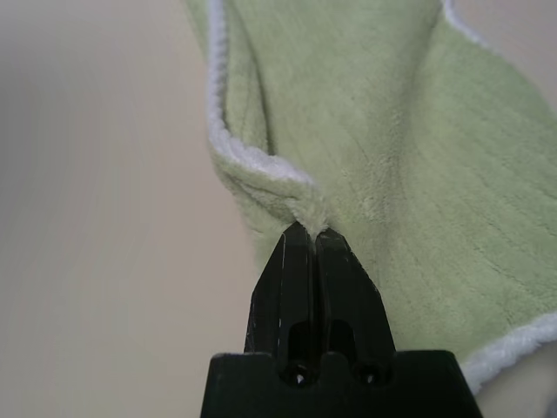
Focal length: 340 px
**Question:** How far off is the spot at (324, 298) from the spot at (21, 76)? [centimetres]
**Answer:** roughly 24.3 centimetres

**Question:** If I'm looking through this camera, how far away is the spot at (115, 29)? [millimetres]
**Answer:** roughly 239 millimetres

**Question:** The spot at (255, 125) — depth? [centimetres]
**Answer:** roughly 16.9 centimetres

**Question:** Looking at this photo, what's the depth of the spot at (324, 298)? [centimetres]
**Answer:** roughly 8.7 centimetres

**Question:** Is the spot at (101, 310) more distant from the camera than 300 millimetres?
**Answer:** nope

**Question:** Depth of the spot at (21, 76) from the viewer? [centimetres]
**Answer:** roughly 21.5 centimetres

